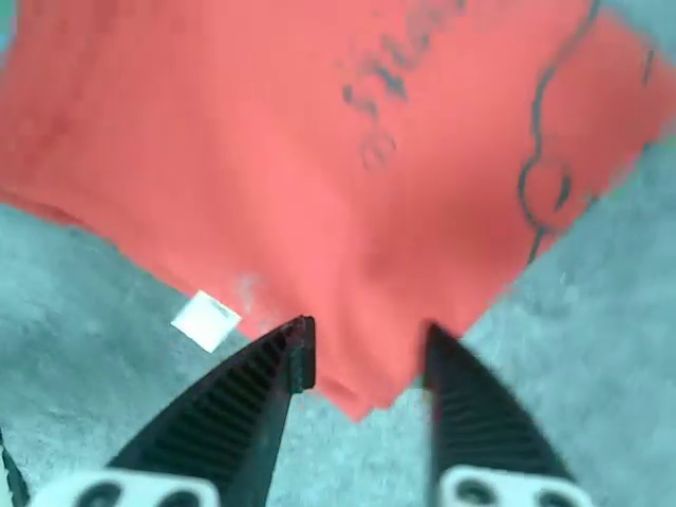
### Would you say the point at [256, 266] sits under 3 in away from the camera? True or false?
false

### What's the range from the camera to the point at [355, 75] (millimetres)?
161 mm

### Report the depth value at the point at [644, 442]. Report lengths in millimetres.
215 mm

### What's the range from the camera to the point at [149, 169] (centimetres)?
17 cm

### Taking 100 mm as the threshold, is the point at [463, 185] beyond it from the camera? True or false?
true

